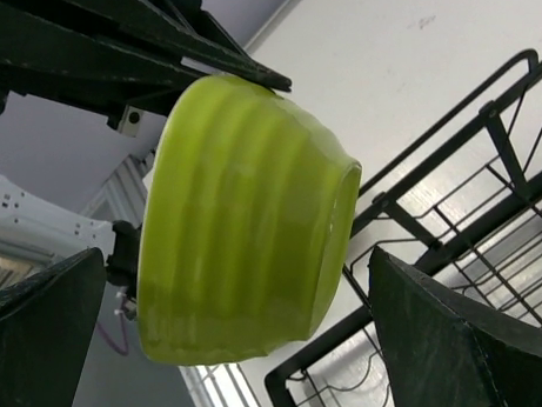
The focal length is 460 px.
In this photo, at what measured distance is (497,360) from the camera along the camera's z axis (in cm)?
7.1

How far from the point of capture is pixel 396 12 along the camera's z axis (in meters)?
0.71

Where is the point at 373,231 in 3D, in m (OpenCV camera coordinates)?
(0.131, 0.036, 0.605)

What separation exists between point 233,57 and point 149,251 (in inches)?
3.11

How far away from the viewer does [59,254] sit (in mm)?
599

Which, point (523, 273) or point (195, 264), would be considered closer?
point (195, 264)

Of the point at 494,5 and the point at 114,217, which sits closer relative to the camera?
the point at 494,5

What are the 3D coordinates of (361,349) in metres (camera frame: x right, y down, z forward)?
(0.104, 0.169, 0.538)

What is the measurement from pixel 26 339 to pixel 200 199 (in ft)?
0.17

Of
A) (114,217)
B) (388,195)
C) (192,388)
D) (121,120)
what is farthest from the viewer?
(114,217)

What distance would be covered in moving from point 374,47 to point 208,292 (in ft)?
2.18

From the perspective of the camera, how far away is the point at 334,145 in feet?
0.48

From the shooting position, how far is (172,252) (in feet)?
0.42

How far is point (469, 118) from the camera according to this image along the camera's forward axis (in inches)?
23.01

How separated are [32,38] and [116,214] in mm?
792

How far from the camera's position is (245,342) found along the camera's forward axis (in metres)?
0.14

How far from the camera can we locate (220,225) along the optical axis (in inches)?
4.92

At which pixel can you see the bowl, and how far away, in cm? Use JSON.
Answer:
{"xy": [242, 239], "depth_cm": 12.6}
